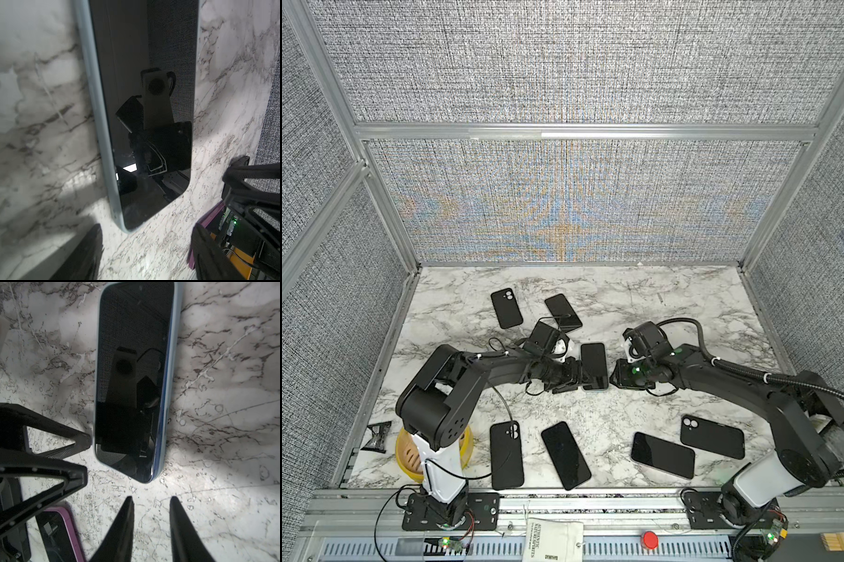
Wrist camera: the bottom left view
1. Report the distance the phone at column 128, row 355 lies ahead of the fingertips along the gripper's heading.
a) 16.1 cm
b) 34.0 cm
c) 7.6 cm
c) 7.6 cm
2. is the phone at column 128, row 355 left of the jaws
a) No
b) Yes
b) Yes
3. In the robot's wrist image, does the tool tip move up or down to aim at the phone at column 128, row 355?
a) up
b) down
a) up
